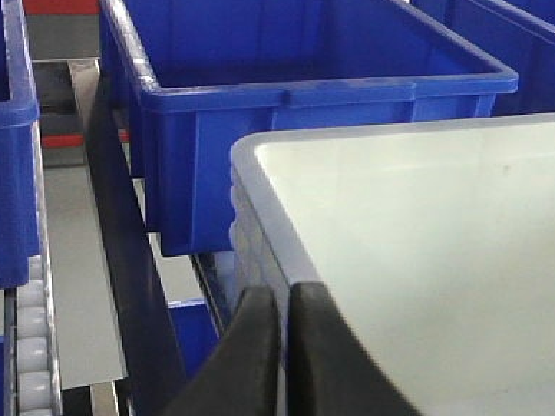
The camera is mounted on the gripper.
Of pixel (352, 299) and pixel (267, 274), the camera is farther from pixel (352, 299).
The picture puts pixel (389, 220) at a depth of 41 cm.
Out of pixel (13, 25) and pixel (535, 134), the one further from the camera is pixel (13, 25).
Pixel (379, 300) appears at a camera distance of 44 cm.
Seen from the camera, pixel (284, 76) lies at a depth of 101 cm.
